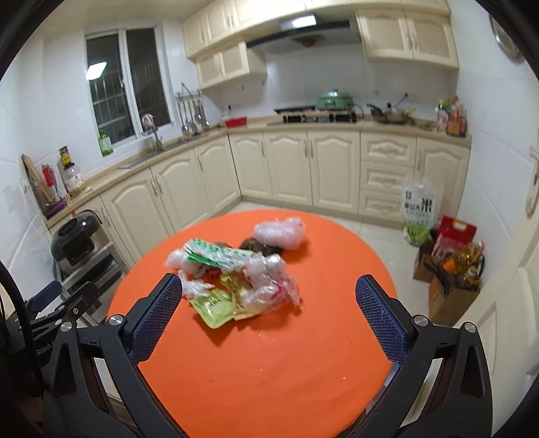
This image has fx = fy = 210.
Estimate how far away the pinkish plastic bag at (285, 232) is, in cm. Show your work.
Actual span: about 10.0 cm
Edges: (254, 231), (304, 234)
Span in pixels = sqrt((304 - 254)^2 + (234 - 231)^2) = 50 px
Depth = focal length * actual span / span in pixels = 210 * 10.0 / 50 = 42.0 cm
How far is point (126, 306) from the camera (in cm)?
31.7
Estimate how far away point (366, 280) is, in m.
0.10
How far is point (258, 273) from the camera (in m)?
0.28
